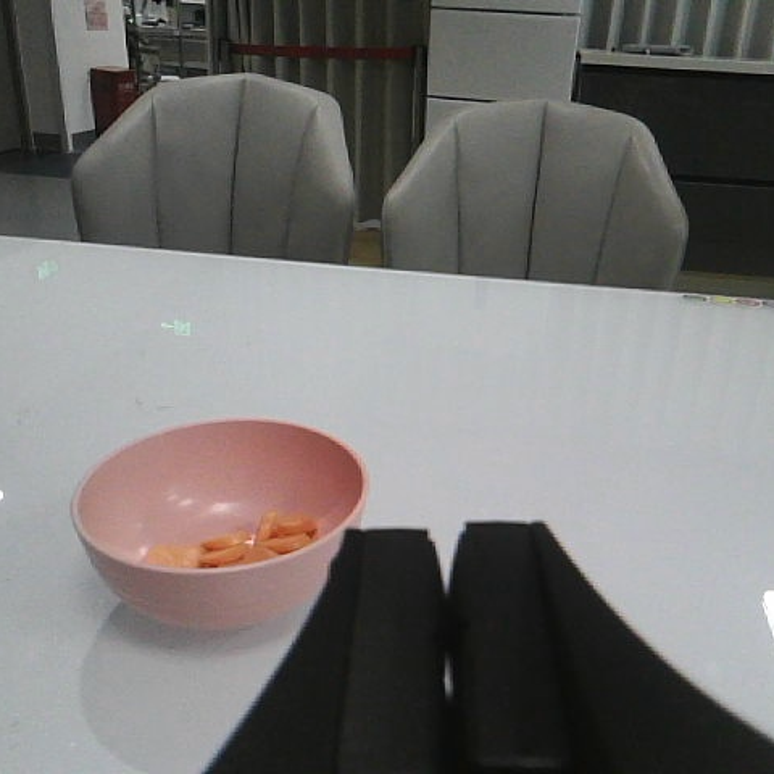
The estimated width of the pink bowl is 125 millimetres.
